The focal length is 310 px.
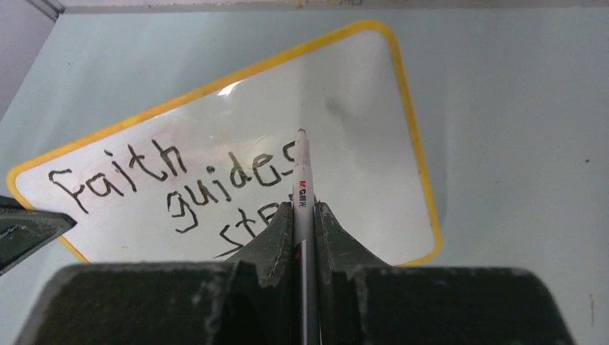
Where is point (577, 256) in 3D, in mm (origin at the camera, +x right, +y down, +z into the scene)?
(237, 73, 268)

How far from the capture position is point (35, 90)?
540 millimetres

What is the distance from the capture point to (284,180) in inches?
9.18

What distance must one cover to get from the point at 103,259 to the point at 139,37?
410mm

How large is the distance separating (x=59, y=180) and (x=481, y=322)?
0.282 m

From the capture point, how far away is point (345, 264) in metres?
0.076

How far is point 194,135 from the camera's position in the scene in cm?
21.3

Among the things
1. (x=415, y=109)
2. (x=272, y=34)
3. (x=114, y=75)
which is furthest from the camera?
(x=114, y=75)

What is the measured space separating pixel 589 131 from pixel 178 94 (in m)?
0.494

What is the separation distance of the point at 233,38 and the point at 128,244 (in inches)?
13.17

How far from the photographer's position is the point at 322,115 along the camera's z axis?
21.0 cm

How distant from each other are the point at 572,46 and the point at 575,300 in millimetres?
262

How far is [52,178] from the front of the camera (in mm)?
226

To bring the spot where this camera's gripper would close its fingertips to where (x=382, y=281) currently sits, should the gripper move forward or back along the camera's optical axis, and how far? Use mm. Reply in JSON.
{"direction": "back", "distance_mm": 116}

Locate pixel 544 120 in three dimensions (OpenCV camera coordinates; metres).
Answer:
(0.242, -0.054, 0.312)

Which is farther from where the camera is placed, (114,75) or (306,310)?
(114,75)

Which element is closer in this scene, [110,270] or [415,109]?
[110,270]

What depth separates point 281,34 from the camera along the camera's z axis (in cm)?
44.0

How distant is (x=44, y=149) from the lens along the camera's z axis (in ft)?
1.591

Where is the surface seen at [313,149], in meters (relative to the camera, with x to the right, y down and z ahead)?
(0.005, -0.017, 0.222)

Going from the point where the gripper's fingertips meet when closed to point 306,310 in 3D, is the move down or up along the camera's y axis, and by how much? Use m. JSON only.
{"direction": "down", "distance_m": 0.021}

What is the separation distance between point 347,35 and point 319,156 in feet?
0.270

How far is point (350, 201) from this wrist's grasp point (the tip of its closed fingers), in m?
0.100

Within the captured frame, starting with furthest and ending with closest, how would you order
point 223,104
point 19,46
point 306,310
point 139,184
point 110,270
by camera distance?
1. point 19,46
2. point 139,184
3. point 223,104
4. point 306,310
5. point 110,270

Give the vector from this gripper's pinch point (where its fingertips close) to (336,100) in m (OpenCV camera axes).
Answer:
(0.020, -0.066, 0.056)

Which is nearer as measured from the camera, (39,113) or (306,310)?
(306,310)

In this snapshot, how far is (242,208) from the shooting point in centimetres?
24.3
